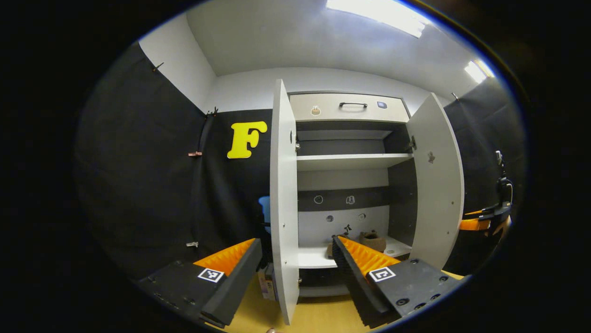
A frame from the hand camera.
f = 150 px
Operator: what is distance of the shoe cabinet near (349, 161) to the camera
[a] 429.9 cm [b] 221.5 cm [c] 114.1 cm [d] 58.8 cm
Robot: [d] 58.8 cm
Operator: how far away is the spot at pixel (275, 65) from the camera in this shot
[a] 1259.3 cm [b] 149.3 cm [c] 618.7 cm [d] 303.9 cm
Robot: [b] 149.3 cm
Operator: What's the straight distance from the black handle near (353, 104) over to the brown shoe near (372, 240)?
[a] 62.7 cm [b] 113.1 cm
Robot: [a] 62.7 cm
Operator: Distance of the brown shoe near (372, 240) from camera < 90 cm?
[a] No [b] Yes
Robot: [b] Yes
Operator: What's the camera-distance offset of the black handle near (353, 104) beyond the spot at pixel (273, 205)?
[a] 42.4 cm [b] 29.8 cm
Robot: [b] 29.8 cm
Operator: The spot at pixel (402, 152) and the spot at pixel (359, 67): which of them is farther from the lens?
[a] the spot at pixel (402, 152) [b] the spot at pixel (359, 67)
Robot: [b] the spot at pixel (359, 67)
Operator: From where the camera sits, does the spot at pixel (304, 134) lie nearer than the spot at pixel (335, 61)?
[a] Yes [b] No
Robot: [a] Yes
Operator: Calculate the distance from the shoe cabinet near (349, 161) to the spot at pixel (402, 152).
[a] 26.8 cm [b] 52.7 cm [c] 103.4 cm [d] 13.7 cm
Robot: [a] 26.8 cm
